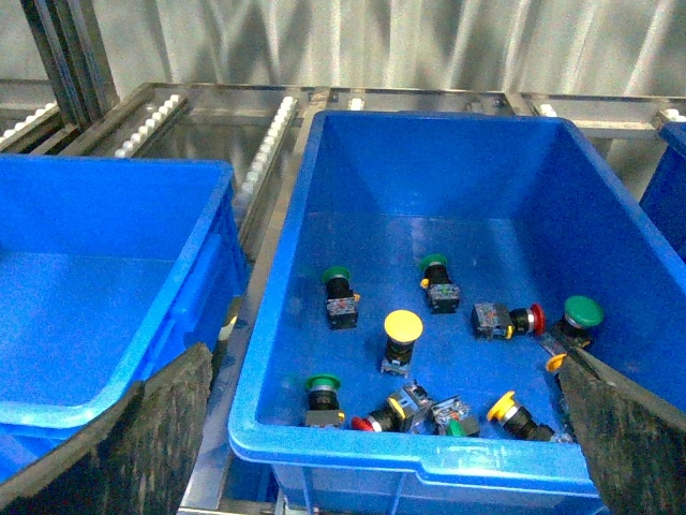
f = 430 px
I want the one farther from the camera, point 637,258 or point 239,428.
Point 637,258.
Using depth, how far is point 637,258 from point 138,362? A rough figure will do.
45 cm.
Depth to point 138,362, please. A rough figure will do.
30 cm.
